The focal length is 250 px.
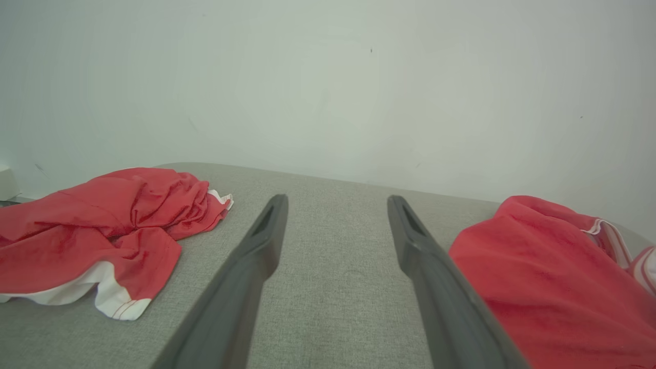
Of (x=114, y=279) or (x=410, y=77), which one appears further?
(x=410, y=77)

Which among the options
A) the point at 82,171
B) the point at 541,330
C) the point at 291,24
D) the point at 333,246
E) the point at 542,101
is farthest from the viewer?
the point at 82,171

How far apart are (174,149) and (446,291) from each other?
0.747 meters

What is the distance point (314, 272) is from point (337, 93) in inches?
18.38

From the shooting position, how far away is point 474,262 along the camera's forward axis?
9.82 inches

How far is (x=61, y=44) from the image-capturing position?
20.78 inches

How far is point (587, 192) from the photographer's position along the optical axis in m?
0.704

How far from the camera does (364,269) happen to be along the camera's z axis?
10.75 inches

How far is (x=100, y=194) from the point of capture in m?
0.249

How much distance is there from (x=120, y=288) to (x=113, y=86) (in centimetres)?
61.9

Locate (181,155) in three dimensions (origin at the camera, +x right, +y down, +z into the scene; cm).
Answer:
(-39.7, -11.0, 65.5)

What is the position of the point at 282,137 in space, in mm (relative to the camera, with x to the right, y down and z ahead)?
(-120, -153, 636)

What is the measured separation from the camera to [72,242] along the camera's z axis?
21.4cm

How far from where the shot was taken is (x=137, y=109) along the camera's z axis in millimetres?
599

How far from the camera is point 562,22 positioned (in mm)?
519

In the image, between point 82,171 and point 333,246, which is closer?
point 333,246

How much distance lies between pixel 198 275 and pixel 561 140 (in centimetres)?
88.7

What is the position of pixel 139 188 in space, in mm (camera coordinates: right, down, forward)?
(-214, -9, 272)

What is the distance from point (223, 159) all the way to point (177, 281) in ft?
1.600

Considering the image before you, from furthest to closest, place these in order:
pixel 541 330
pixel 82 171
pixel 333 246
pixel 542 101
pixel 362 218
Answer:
pixel 82 171
pixel 542 101
pixel 362 218
pixel 333 246
pixel 541 330

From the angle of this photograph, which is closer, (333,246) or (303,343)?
(303,343)

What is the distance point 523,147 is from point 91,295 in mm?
883

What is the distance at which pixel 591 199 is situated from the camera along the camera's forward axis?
71.2 centimetres
